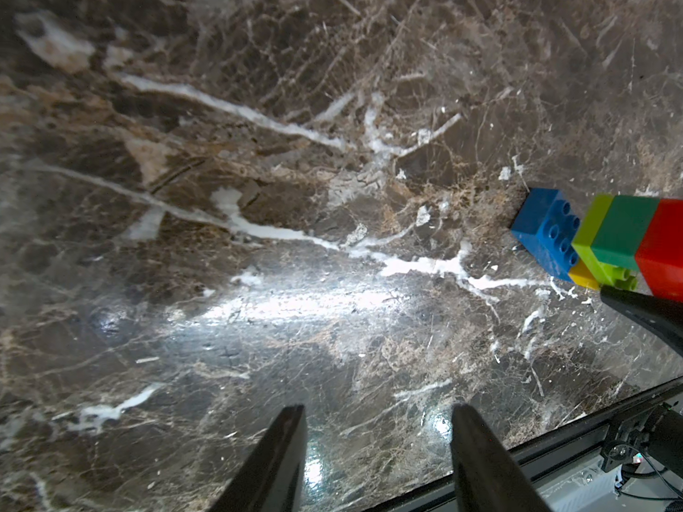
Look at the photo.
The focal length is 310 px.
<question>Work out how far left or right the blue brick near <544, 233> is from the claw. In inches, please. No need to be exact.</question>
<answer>right by 4</answer>
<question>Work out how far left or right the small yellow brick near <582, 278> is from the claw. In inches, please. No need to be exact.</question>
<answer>right by 5</answer>
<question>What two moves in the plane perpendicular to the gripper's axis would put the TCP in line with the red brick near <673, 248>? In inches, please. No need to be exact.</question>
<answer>right by 5, up by 1</answer>
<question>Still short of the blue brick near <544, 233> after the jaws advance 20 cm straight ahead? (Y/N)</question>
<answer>N</answer>
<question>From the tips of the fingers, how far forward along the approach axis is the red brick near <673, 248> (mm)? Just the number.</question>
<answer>60</answer>
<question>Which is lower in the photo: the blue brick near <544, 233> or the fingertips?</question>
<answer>the fingertips</answer>
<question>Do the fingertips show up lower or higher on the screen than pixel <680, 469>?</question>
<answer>higher</answer>
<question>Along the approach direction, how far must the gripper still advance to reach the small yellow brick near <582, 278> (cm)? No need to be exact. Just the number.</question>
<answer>11</answer>
